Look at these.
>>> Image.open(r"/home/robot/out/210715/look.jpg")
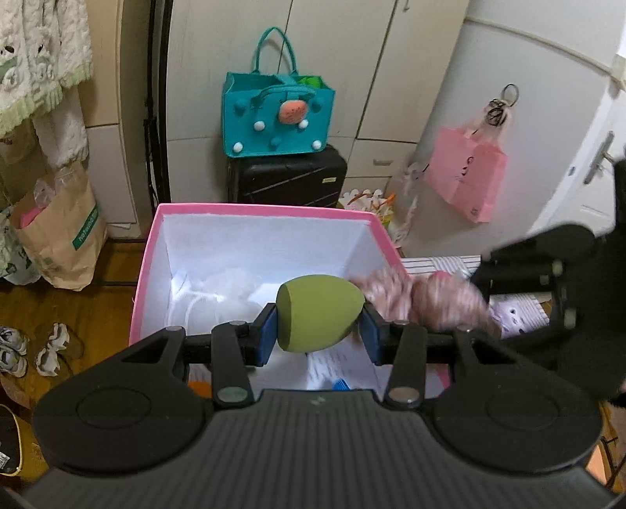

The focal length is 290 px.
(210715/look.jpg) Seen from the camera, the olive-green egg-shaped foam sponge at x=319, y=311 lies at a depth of 13.5 centimeters.
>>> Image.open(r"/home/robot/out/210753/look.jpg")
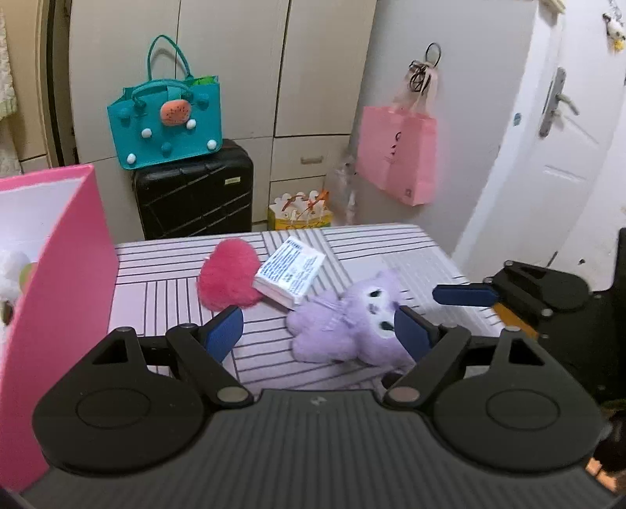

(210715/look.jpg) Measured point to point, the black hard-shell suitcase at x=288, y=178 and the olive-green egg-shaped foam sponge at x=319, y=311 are 71.6 centimeters apart.
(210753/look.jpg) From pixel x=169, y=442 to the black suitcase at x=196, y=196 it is 79.4 centimeters.
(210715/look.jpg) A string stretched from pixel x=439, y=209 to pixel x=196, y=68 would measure 104.1 centimeters.
